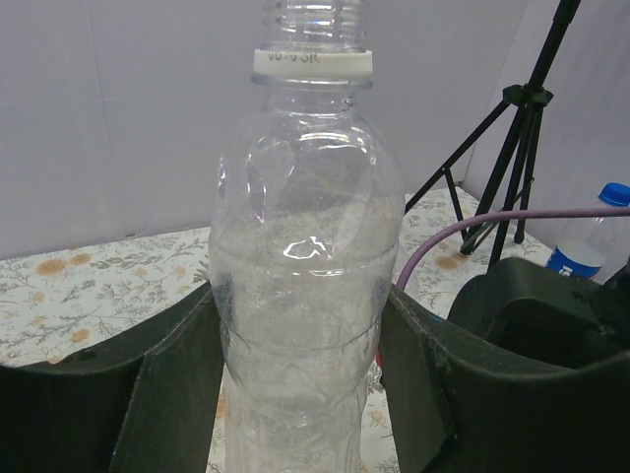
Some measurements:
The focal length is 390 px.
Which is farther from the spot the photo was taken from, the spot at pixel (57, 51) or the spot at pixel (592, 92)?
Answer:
The spot at pixel (592, 92) is deeper.
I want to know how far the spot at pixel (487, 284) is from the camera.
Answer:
Maybe 216 millimeters.
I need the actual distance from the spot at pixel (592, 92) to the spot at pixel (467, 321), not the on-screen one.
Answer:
The distance is about 697 millimeters.
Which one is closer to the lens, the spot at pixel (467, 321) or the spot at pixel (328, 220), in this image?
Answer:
The closer one is the spot at pixel (328, 220).
